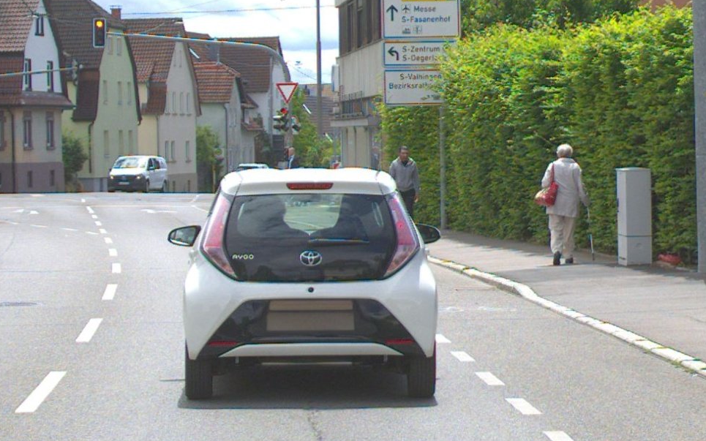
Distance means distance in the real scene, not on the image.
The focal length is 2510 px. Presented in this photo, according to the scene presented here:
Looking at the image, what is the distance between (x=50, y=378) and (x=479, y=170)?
90.0 ft

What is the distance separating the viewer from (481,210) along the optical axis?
152 feet

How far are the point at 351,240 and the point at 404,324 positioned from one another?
0.66 meters

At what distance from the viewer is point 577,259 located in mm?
32205

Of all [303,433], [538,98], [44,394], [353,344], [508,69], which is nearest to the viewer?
[303,433]

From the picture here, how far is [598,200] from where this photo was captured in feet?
107

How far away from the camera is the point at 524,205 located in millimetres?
41371

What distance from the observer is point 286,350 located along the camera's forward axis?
15.1m

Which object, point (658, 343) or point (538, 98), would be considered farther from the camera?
point (538, 98)

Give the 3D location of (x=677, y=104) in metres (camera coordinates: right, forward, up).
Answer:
(3.91, 30.17, 1.39)

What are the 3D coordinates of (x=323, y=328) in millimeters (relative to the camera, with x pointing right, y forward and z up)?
(-177, 15325, -651)

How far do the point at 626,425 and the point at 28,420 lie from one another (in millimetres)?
3513

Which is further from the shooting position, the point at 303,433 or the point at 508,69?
the point at 508,69

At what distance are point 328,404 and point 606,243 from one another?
2030 centimetres

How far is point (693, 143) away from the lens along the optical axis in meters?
29.3

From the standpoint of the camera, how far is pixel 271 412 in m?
15.4

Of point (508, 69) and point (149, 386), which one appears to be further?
point (508, 69)

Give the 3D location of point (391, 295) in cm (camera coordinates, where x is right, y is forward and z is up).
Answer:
(23, 1522, -45)

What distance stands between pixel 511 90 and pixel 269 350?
2552 centimetres

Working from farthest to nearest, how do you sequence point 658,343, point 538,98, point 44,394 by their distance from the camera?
point 538,98 → point 658,343 → point 44,394

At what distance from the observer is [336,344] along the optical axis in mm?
15111

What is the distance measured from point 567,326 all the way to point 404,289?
8.13 meters

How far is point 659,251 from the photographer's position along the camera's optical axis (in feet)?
101
